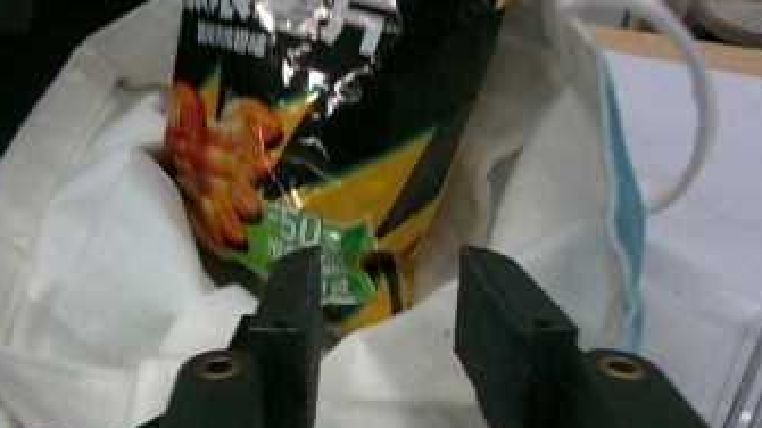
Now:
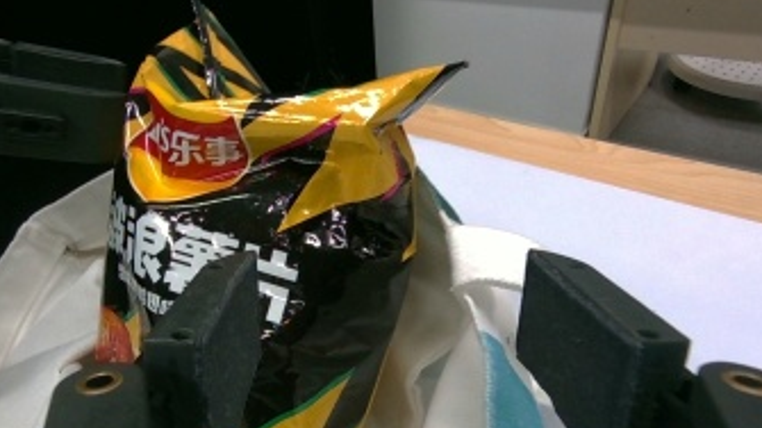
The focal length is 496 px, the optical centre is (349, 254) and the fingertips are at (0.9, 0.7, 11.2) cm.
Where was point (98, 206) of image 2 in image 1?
[158, 28]
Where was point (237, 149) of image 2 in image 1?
out of view
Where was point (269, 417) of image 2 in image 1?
[357, 158]
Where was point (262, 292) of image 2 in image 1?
[357, 24]
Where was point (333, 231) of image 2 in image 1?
out of view
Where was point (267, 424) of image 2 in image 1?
[353, 165]
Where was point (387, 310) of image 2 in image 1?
[477, 60]
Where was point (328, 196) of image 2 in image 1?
out of view
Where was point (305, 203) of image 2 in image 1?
out of view
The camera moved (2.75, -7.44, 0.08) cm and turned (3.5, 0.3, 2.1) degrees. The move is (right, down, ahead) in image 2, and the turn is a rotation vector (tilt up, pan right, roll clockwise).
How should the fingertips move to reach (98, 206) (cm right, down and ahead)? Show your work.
Match in image 1: (158, 28)
Lens distortion: small
Without the rotation = (158, 28) rotated by (-3.5, -0.3, -2.1) degrees = (152, 70)
Disparity in y = 70 - 206 = -136 px
Pixels from centre = 70 - 254 = -184 px
Depth = (focal length * move down - pixels from centre * move ahead) / disparity = (496 * (-7.44) - (-184) * 0.08) / (-136) = (-3690.24 - (-14.72)) / (-136) = -3675.52 / (-136) = 27.0 cm
Right of the camera = (x - centre x) * depth / focal length = (98 - 349) * 27.0 / 496 = -13.7 cm
Down from the camera = (y - centre y) * depth / focal length = (206 - 254) * 27.0 / 496 = -2.6 cm
From the fingertips = (right, down, depth) - fingertips = (-13.7, -2.6, 27.0) - (0.9, 0.7, 11.2) = (-14.6, -3.3, 15.8) cm
Between the fingers? no
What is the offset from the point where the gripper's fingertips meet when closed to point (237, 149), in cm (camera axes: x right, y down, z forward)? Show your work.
Match in image 1: out of view, so can't triangulate
Depth ~ 15.1 cm
Right of the camera = (x - centre x) * depth / focal length = (237 - 349) * 15.1 / 496 = -3.4 cm
Down from the camera = (y - centre y) * depth / focal length = (149 - 254) * 15.1 / 496 = -3.2 cm
From the fingertips = (right, down, depth) - fingertips = (-3.4, -3.2, 15.1) - (0.9, 0.7, 11.2) = (-4.3, -3.9, 3.9) cm
Between the fingers? no
